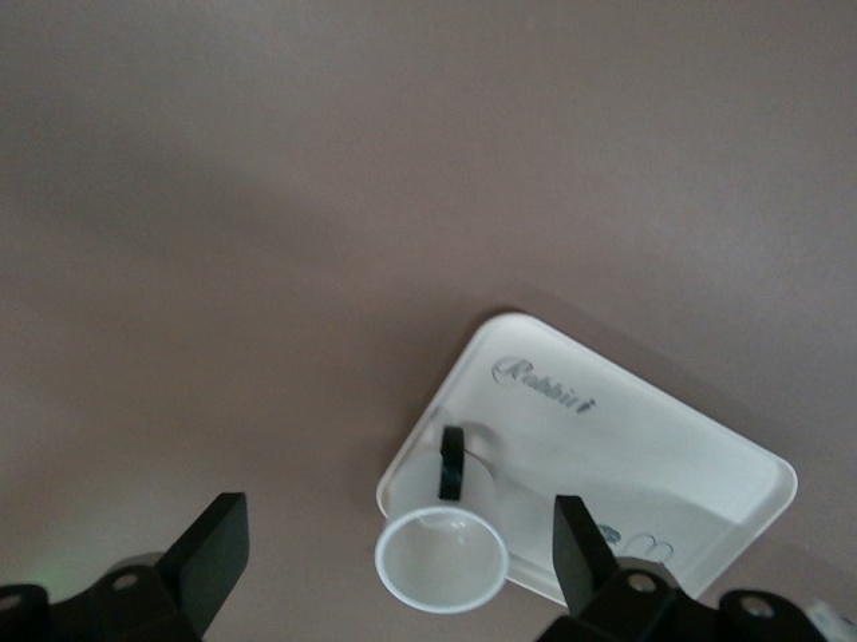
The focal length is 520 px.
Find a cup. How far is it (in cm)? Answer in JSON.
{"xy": [442, 554], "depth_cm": 42.4}
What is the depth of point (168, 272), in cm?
39.5
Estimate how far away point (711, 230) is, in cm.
37.2
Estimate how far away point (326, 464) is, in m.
0.446
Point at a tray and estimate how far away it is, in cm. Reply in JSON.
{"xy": [679, 494], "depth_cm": 44.2}
